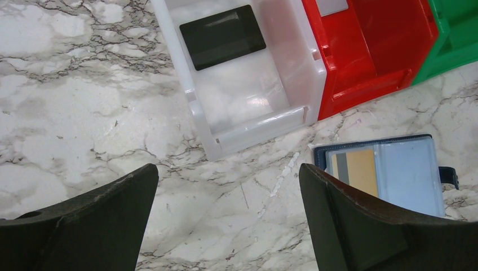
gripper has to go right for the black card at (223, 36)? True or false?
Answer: False
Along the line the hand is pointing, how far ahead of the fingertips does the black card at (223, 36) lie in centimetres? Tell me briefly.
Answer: About 17.8 cm, forward only.
